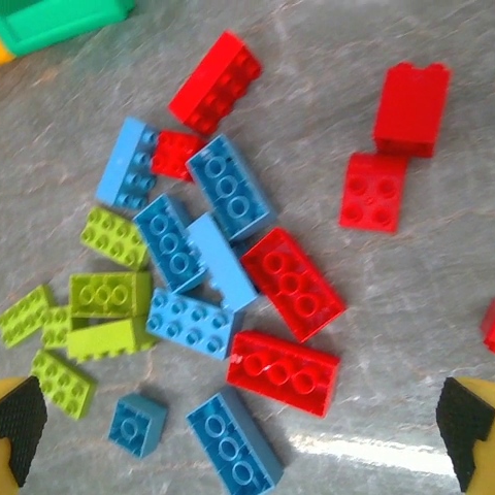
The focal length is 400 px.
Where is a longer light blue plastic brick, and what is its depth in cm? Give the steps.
Location: (241, 456)
Edges: (212, 461), (260, 431)
Span in the image = √((260 − 212)² + (461 − 431)²) = 57 px
Actual span ≈ 3.6 cm
Depth = focal length × actual span ÷ span in the image = 400 × 3.6 ÷ 57 = 25.3 cm
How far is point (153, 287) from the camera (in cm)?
30.7
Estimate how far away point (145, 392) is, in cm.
30.6
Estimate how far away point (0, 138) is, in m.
0.394
